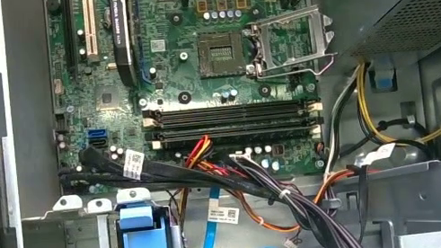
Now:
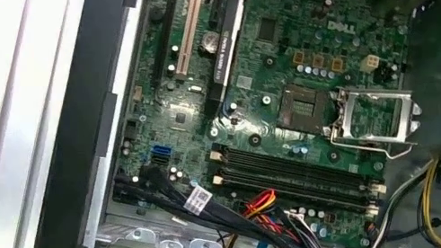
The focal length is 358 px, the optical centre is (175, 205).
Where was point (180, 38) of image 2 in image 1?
[82, 21]
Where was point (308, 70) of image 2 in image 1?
[215, 15]
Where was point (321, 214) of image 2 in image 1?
[267, 148]
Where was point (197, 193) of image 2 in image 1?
[130, 158]
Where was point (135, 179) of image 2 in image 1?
[78, 168]
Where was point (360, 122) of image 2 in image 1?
[281, 51]
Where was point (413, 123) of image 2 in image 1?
[327, 34]
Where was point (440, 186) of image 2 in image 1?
[376, 89]
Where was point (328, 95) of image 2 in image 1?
[242, 34]
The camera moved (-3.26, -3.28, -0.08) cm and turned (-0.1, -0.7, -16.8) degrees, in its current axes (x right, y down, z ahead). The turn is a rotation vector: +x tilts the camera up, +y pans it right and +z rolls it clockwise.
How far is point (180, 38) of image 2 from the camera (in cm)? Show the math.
Same point in image 1: (82, 21)
Lens distortion: small
With the camera's turn undone = (82, 21) rotated by (0.1, 0.7, 16.8) degrees = (144, 2)
Disparity in x = 144 − 180 = -36 px
Pixels from centre = 144 − 175 = -31 px
Depth = (focal length × move right − pixels from centre × move ahead) ÷ disparity = (358 × (-3.26) − (-31) × (-0.08)) ÷ (-36) = (-1167.08 − 2.48) ÷ (-36) = -1169.56 ÷ (-36) = 32.5 cm
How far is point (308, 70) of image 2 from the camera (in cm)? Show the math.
Same point in image 1: (215, 15)
Lens distortion: small
With the camera's turn undone = (215, 15) rotated by (0.1, 0.7, 16.8) degrees = (273, 34)
Disparity in y = 34 − 70 = -36 px
Pixels from centre = 34 − 205 = -171 px
Depth = (focal length × move down − pixels from centre × move ahead) ÷ disparity = (358 × (-3.28) − (-171) × (-0.08)) ÷ (-36) = (-1174.24 − 13.68) ÷ (-36) = -1187.92 ÷ (-36) = 33.0 cm
